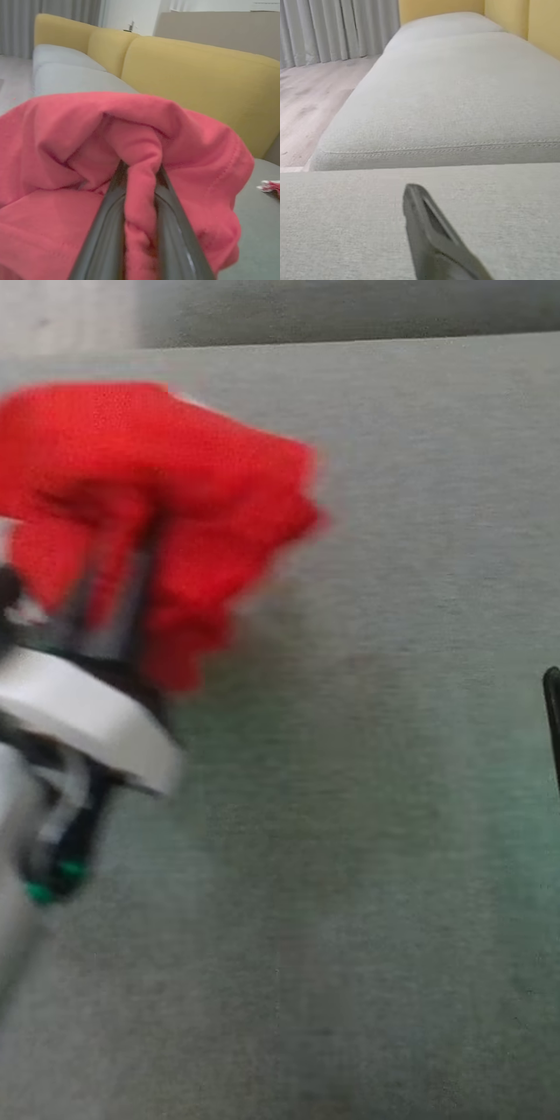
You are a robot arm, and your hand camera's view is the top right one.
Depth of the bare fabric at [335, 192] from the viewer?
~36.0 centimetres
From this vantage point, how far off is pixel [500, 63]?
~90.7 centimetres
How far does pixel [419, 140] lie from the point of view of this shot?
~57.5 centimetres
